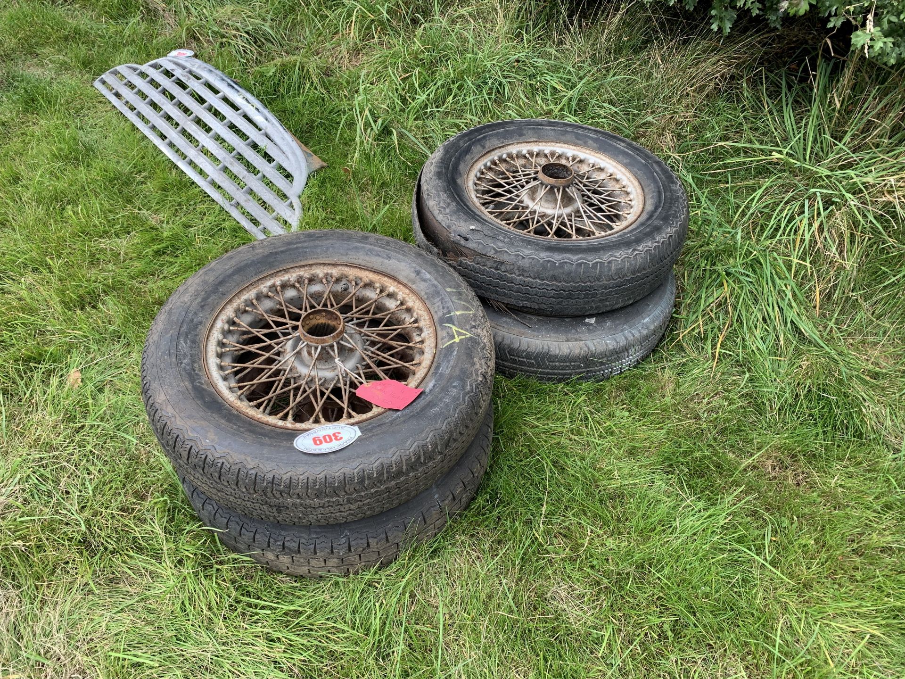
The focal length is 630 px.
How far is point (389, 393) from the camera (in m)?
2.242
